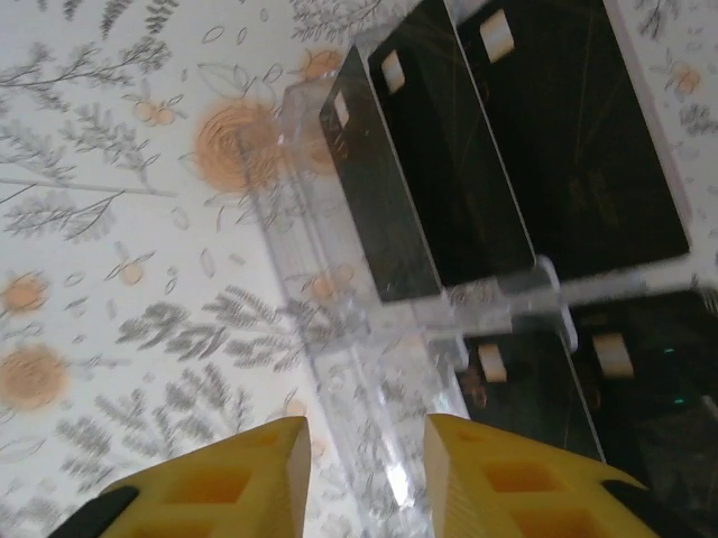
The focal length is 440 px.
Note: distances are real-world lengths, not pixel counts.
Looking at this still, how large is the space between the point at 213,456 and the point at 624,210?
0.369 ft

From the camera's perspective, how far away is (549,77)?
12.0 cm

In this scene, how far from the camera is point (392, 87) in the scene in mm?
147

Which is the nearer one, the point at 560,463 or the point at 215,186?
the point at 560,463

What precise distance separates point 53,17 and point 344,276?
0.184 m

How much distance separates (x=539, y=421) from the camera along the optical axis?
0.448ft

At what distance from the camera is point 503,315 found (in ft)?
0.455

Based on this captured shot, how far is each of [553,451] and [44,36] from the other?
26.4 centimetres

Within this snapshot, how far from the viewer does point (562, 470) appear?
66mm

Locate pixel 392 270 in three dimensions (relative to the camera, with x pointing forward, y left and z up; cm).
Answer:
(17.4, -1.2, -0.1)

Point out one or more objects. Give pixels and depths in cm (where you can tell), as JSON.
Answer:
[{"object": "clear tray", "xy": [337, 336]}, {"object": "black cards", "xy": [490, 148], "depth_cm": 12.8}]

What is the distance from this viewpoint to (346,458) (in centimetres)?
20.5

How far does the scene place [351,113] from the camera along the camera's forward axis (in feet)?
0.524

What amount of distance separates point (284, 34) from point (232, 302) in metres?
0.133

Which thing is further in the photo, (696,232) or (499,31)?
(696,232)

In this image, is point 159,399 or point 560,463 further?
point 159,399

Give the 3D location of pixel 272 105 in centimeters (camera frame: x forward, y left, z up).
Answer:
(21.1, 4.4, 7.9)

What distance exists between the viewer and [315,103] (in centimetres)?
21.3
